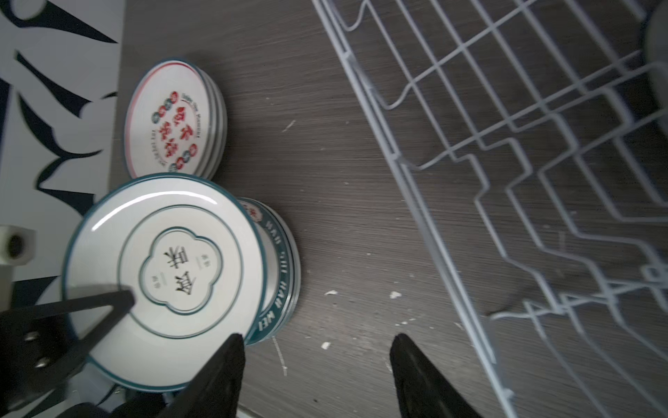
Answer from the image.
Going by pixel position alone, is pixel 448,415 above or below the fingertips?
below

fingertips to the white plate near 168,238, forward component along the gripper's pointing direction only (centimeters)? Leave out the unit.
12.9

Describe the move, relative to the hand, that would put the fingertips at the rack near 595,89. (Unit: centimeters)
right: 23.0, up: 8.5 and forward: 16.0

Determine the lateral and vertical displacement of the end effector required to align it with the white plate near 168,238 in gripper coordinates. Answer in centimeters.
left: 15.1 and down: 3.6

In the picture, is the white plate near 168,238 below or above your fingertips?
above

